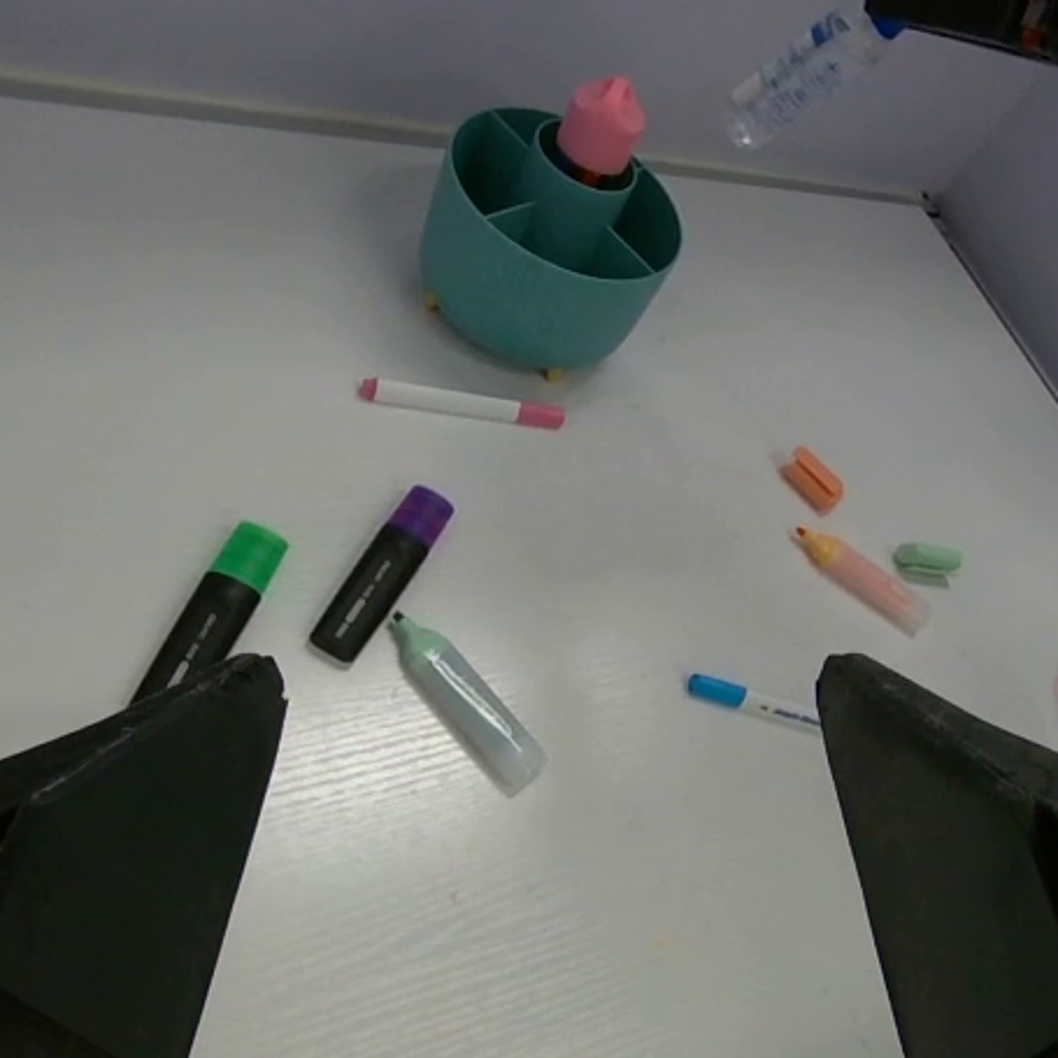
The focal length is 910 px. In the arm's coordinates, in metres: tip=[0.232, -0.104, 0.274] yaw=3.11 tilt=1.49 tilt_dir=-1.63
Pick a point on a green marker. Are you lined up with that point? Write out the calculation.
Green marker: pixel (229, 594)
Going straight down, the gripper lands at: (315, 969)
Gap right in the picture ≈ -0.064 m
Gap up in the picture ≈ 0.147 m
Picture right, in the arm's axes = (cos(yaw), sin(yaw)) = (cos(3.11), sin(3.11)) = (-1.000, 0.032)
Picture up, in the arm's axes = (-sin(yaw), cos(yaw)) = (-0.032, -1.000)
Move = gap right × picture right + gap up × picture up = -0.064 × (-1.000, 0.032) + 0.147 × (-0.032, -1.000) = (0.059, -0.149) m
Target = tip + move = (0.232, -0.104) + (0.059, -0.149) = (0.291, -0.253) m
Length of the move = √(0.059² + (-0.149)²) = 0.160 m
Lined up (within 0.02 m)? 0.160 ≥ 0.02, so no
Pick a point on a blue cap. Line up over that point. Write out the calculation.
Blue cap: pixel (703, 687)
Going straight down, the gripper lands at: (315, 969)
Gap right in the picture ≈ 0.180 m
Gap up in the picture ≈ 0.154 m
Picture right, in the arm's axes = (cos(yaw), sin(yaw)) = (cos(3.11), sin(3.11)) = (-1.000, 0.032)
Picture up, in the arm's axes = (-sin(yaw), cos(yaw)) = (-0.032, -1.000)
Move = gap right × picture right + gap up × picture up = 0.180 × (-1.000, 0.032) + 0.154 × (-0.032, -1.000) = (-0.185, -0.148) m
Target = tip + move = (0.232, -0.104) + (-0.185, -0.148) = (0.047, -0.252) m
Length of the move = √((-0.185)² + (-0.148)²) = 0.237 m
Lined up to begin with (within 0.02 m)? 0.237 ≥ 0.02, so no
